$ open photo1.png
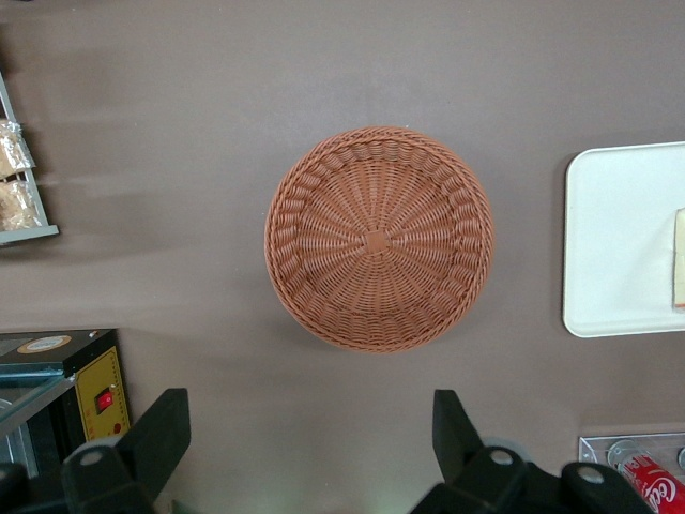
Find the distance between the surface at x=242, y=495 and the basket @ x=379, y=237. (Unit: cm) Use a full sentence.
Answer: In the real scene, the surface at x=242, y=495 and the basket @ x=379, y=237 are separated by 47.6 centimetres, point to point.
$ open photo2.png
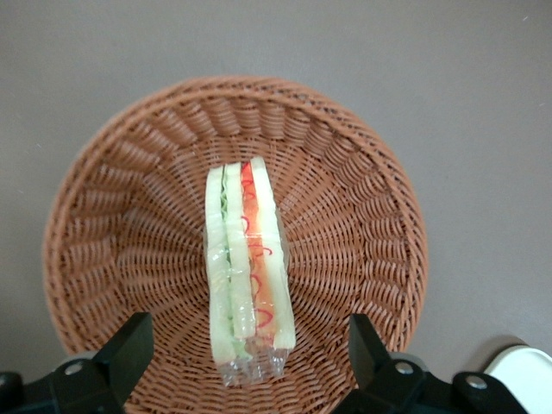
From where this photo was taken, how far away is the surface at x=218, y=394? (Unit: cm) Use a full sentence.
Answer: From the lens, the surface at x=218, y=394 is about 29.5 centimetres away.
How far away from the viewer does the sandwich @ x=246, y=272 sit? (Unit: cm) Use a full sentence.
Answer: The camera is separated from the sandwich @ x=246, y=272 by 20.6 centimetres.
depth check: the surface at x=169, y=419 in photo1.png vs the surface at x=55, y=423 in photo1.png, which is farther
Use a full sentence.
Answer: Comparing the surface at x=55, y=423 in photo1.png and the surface at x=169, y=419 in photo1.png, the more distant object is the surface at x=55, y=423 in photo1.png.
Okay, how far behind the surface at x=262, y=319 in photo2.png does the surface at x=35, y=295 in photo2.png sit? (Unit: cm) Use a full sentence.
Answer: The surface at x=35, y=295 in photo2.png is farther from the camera than the surface at x=262, y=319 in photo2.png by 11.1 centimetres.
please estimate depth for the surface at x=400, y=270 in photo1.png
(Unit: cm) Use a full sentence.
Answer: The surface at x=400, y=270 in photo1.png appears at a camera distance of 58.1 centimetres.
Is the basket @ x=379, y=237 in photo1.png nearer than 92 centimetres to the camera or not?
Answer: yes
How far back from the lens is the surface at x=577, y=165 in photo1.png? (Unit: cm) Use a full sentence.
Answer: From the look of it, the surface at x=577, y=165 in photo1.png is 55.6 centimetres from the camera.
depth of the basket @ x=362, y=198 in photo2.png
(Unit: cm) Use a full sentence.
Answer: The basket @ x=362, y=198 in photo2.png sits 28.6 centimetres from the camera.
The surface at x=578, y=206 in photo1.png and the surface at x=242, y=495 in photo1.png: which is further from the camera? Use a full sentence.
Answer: When the surface at x=578, y=206 in photo1.png and the surface at x=242, y=495 in photo1.png are compared by camera distance, the farther is the surface at x=242, y=495 in photo1.png.
